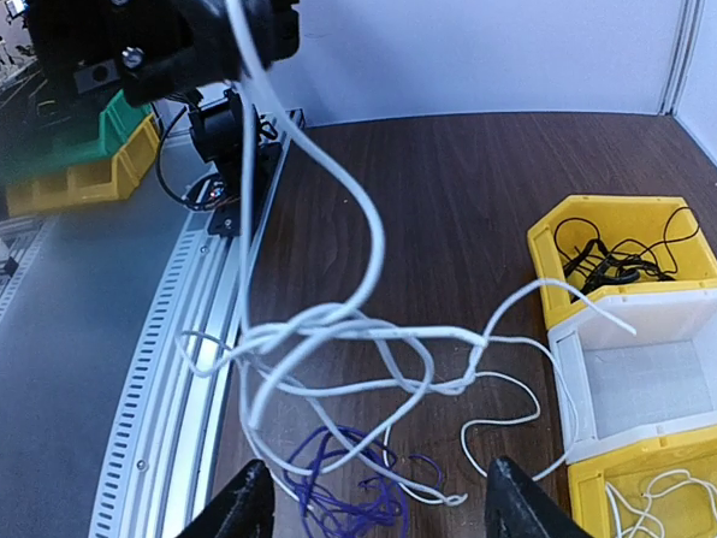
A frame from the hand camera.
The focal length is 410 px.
- How far is the yellow plastic bin seen at x=622, y=217 from my fingertips in cm?
- 39.1 cm
- Does the end effector need a leftward or rightward shift to align with the white bin seen at x=677, y=377?
- right
- Along the line the hand is pointing, how far ahead of the fingertips does the white bin seen at x=677, y=377 lie in cm?
- 17.5 cm
